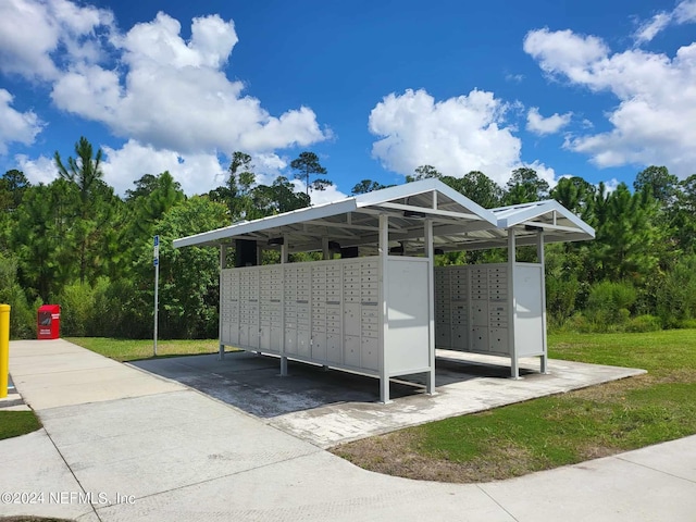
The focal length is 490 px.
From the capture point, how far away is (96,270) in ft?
63.2

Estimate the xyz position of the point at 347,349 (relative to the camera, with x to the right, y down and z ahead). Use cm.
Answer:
(-1, 144, 801)

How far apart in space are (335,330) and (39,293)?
1523cm

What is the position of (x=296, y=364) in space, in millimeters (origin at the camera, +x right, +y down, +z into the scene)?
(-1155, 2322, 11031)

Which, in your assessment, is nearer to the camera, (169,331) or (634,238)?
(169,331)

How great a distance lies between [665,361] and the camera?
1072 cm

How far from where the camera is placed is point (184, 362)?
11438 mm

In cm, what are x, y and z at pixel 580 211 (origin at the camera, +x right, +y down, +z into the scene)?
(1198, -255, 2545)

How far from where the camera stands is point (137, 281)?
1742 cm

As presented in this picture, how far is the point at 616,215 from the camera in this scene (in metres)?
21.9

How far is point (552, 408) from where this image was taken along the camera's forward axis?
6816 mm

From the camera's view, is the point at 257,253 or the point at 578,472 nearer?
the point at 578,472

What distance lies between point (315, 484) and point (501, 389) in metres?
4.78

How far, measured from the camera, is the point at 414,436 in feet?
18.2

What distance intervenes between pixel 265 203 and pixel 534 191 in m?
23.2

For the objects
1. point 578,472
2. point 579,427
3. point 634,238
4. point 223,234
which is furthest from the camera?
point 634,238

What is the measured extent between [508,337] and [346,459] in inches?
214

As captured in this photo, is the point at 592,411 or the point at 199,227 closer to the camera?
the point at 592,411

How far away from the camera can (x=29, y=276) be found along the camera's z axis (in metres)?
17.9

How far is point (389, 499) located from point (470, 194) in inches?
1467

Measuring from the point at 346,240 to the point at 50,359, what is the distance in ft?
25.1

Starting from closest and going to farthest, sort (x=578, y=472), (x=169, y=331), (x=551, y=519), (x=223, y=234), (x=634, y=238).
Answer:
(x=551, y=519)
(x=578, y=472)
(x=223, y=234)
(x=169, y=331)
(x=634, y=238)

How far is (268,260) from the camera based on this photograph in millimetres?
19500
